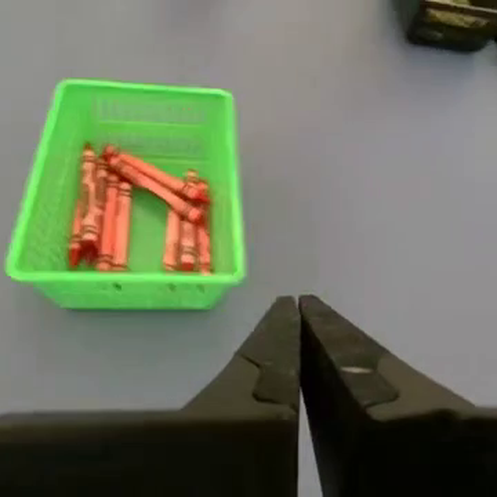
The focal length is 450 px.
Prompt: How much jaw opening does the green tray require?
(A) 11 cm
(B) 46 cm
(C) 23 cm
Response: A

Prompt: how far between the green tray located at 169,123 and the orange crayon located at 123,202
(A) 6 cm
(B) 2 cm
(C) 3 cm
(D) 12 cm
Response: A

